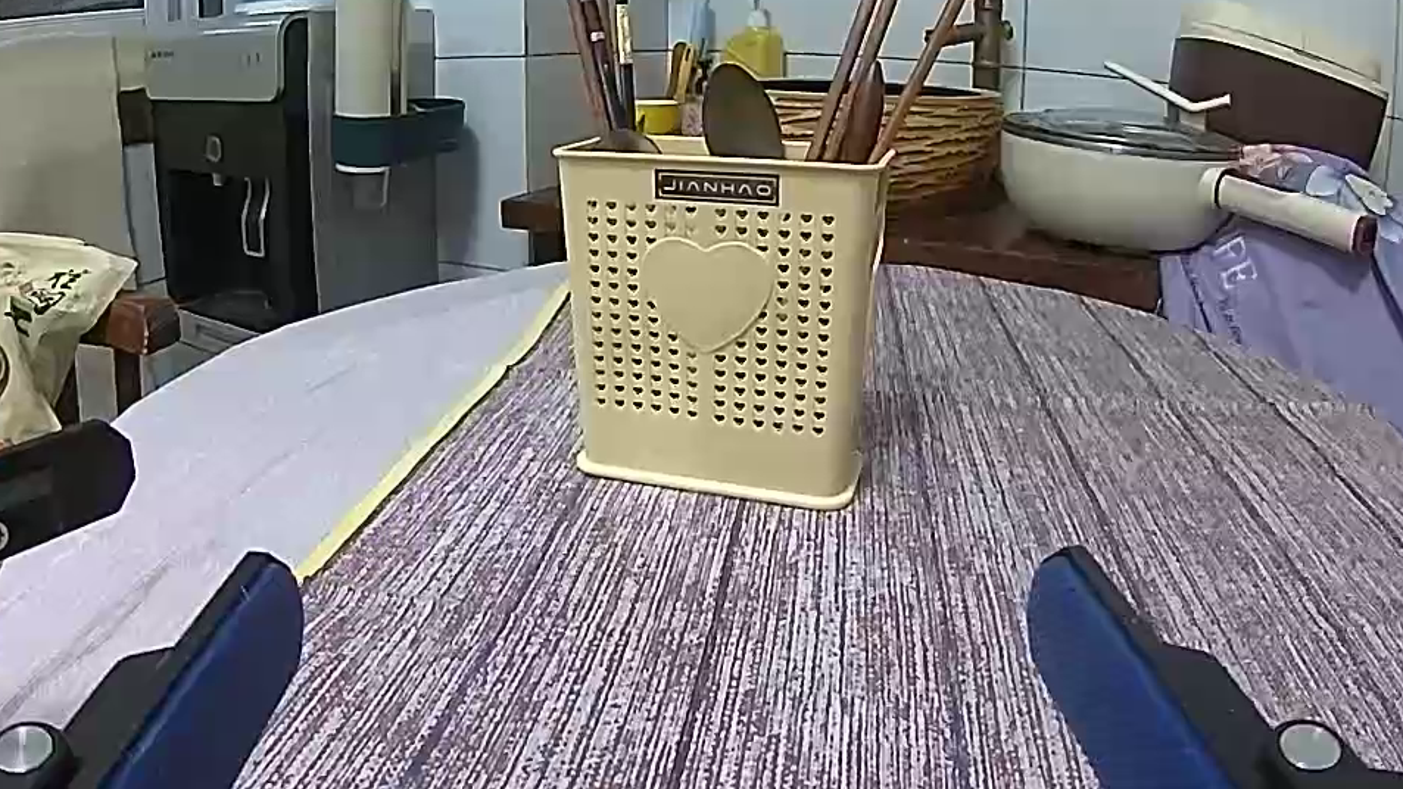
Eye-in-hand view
<question>Can you tell whether the cream perforated utensil holder is broader than 0.3 metres? (Y/N)</question>
<answer>N</answer>
<question>How do the spoon at x=739, y=117 and the pot at x=1107, y=177 compare, which is closer to the camera? Answer in a sentence.</question>
<answer>Comparing the spoon at x=739, y=117 and the pot at x=1107, y=177, the smaller distance from the camera belongs to the spoon.</answer>
<question>Depth of the cream perforated utensil holder from the viewer? No need to be exact. Answer in a sentence.</question>
<answer>The z-distance from the camera to the cream perforated utensil holder is 0.38 metres.</answer>
